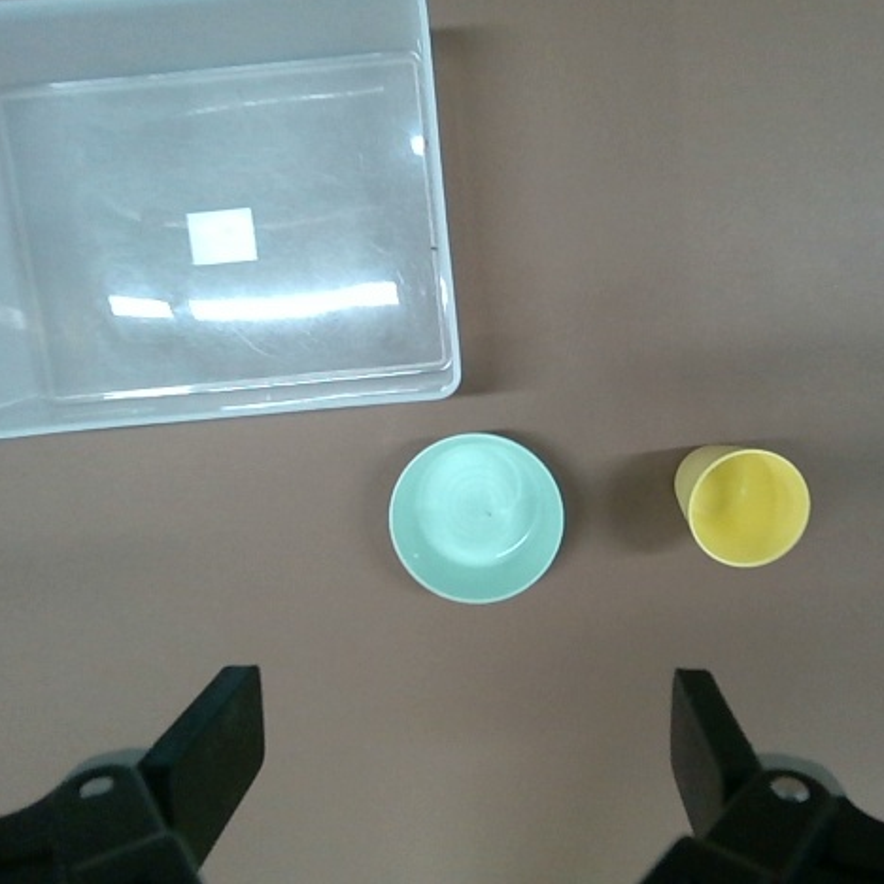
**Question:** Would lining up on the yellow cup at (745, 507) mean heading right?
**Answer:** Yes

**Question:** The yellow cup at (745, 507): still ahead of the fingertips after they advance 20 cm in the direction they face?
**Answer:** Yes

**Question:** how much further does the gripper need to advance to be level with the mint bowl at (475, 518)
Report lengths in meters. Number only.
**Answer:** 0.377

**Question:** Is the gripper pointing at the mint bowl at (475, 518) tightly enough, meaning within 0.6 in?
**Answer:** No

